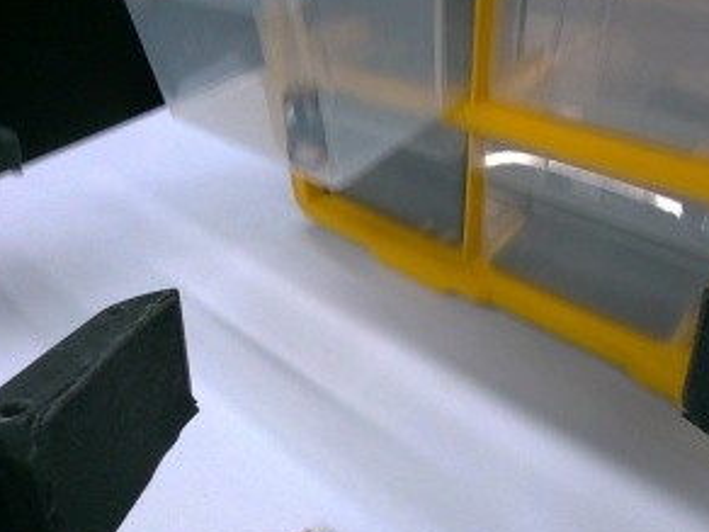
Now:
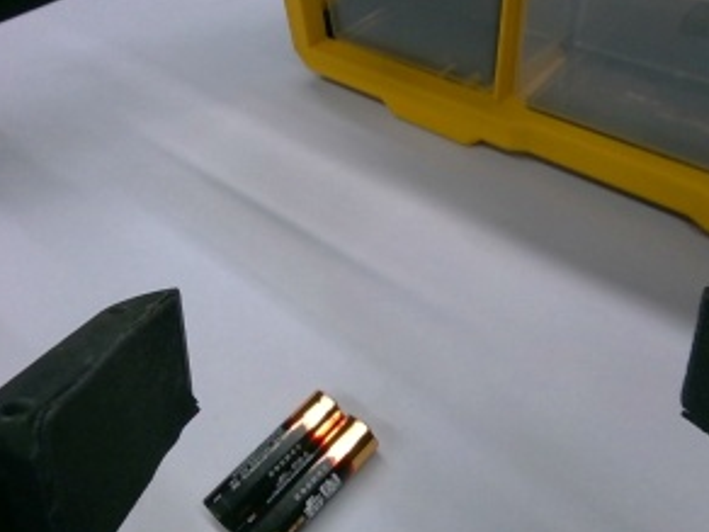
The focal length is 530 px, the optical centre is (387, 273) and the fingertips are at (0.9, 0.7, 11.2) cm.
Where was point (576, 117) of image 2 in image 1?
[532, 280]
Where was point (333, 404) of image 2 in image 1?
out of view
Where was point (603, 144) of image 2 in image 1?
[553, 304]
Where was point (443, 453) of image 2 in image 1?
out of view
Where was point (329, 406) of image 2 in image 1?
out of view
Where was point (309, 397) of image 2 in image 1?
out of view
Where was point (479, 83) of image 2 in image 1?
[451, 244]
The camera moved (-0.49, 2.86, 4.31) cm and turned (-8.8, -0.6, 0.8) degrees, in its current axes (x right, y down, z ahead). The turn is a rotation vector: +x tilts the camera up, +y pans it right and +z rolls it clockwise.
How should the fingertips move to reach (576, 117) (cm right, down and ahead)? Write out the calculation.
In image 1: (532, 280)
Lens distortion: small
With the camera's turn undone = (532, 280) rotated by (8.8, 0.6, -0.8) degrees = (539, 196)
Parallax in y = 196 − 117 = 79 px
Pixels from centre = 196 − 273 = -77 px
Depth = (focal length × move down − pixels from centre × move ahead) ÷ parallax = (530 × 2.86 − (-77) × 4.31) ÷ 79 = (1515.8 − (-331.87)) ÷ 79 = 1847.67 ÷ 79 = 23.4 cm
Right of the camera = (x − centre x) × depth ÷ focal length = (576 − 387) × 23.4 ÷ 530 = 8.3 cm
Down from the camera = (y − centre y) × depth ÷ focal length = (117 − 273) × 23.4 ÷ 530 = -6.9 cm
From the fingertips = (right, down, depth) − fingertips = (8.3, -6.9, 23.4) − (0.9, 0.7, 11.2) = (7.4, -7.6, 12.2) cm
Between the fingers? no
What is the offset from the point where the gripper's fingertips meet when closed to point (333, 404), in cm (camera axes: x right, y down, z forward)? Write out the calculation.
In image 1: out of view, so can't triangulate
Estimated depth ≈ 17.5 cm
Right of the camera = (x − centre x) × depth ÷ focal length = (333 − 387) × 17.5 ÷ 530 = -1.8 cm
Down from the camera = (y − centre y) × depth ÷ focal length = (404 − 273) × 17.5 ÷ 530 = 4.3 cm
From the fingertips = (right, down, depth) − fingertips = (-1.8, 4.3, 17.5) − (0.9, 0.7, 11.2) = (-2.7, 3.6, 6.3) cm
Between the fingers? no
